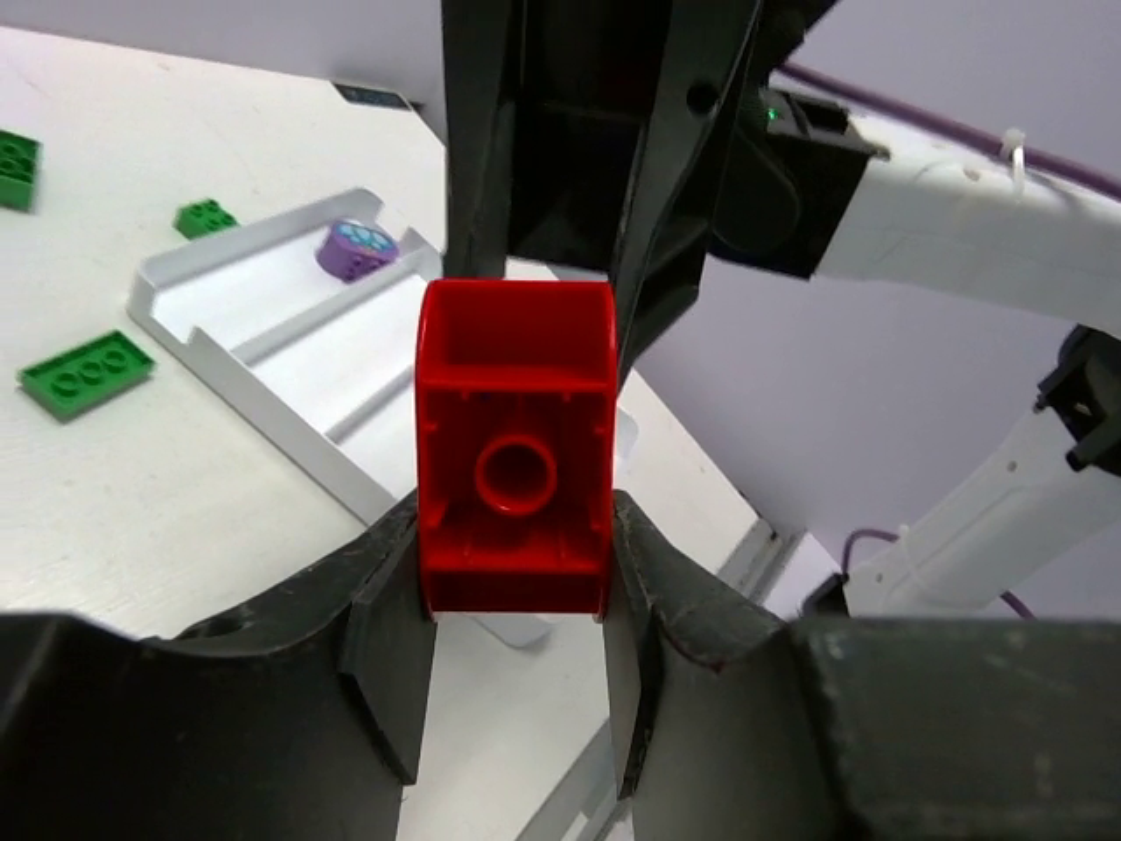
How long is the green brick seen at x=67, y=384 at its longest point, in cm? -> I'd put the green brick seen at x=67, y=384 at 6.6 cm.
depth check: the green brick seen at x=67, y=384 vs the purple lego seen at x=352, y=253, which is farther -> The purple lego sits farther back.
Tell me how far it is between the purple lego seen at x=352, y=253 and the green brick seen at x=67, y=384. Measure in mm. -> The distance is about 250 mm.
